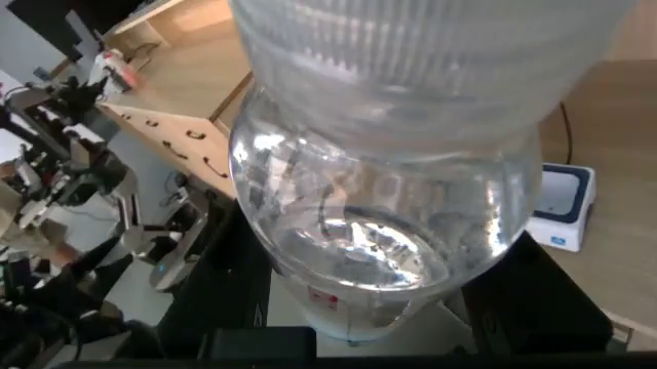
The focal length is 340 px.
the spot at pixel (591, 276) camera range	46.6 centimeters
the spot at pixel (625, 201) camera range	49.6 centimeters
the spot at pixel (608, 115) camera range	58.1 centimeters
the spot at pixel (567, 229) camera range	46.1 centimeters
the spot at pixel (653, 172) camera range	49.7 centimeters
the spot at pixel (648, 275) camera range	43.6 centimeters
